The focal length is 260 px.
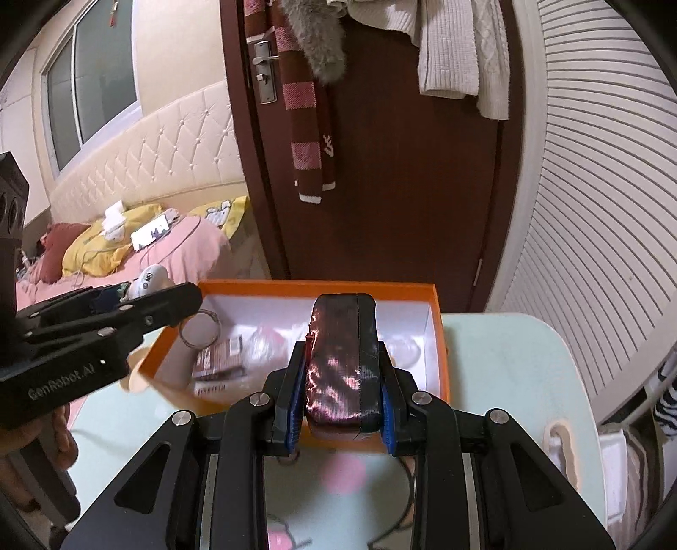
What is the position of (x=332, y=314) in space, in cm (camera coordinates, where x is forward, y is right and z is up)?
(10.4, -0.2, -1.2)

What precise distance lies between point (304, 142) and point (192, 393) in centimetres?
55.4

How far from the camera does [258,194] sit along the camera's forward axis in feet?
2.431

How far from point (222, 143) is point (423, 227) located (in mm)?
662

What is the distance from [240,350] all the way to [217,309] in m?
0.069

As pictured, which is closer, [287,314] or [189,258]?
[287,314]

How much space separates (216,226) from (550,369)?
2.603 feet

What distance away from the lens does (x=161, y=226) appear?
718 mm

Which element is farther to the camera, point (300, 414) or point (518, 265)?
point (518, 265)

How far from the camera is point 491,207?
25.00 inches

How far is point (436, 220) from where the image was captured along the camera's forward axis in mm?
710

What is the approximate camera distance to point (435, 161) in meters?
0.603

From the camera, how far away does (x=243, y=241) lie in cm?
77.1

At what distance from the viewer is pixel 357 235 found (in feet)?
2.603

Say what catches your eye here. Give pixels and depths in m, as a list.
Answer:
- dark red pouch (342, 360): 0.091 m
- brown packet (222, 358): 0.229 m

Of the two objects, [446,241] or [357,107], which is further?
[446,241]

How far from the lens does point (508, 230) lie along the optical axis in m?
0.652

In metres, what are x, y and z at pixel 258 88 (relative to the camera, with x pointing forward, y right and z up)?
(0.546, -0.217, 0.534)
